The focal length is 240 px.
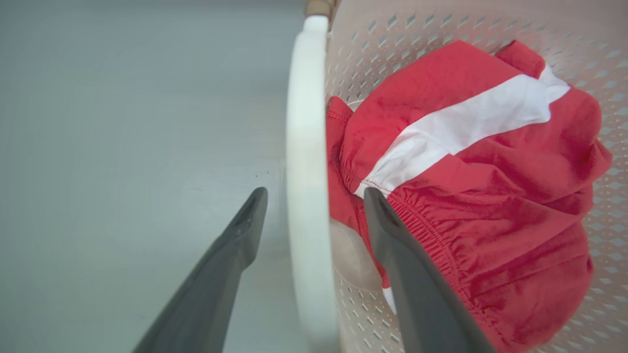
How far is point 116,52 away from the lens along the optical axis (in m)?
0.232

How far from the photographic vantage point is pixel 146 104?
22.5cm

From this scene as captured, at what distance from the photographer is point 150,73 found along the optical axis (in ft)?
0.770

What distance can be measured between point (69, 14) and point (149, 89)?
0.421 ft

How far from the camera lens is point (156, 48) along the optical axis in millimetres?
238

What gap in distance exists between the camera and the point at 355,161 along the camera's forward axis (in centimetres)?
14.4

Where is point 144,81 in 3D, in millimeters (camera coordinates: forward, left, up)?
(232, 171, 106)

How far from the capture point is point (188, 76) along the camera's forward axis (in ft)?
0.771

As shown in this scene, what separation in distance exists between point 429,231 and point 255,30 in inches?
9.97

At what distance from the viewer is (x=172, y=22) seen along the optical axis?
0.794 ft

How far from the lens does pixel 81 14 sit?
9.05 inches

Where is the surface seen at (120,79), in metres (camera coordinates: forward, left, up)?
(0.229, 0.195, 0.108)

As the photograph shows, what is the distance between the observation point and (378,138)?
5.75 inches

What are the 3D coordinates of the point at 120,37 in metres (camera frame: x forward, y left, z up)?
(0.234, 0.202, 0.156)
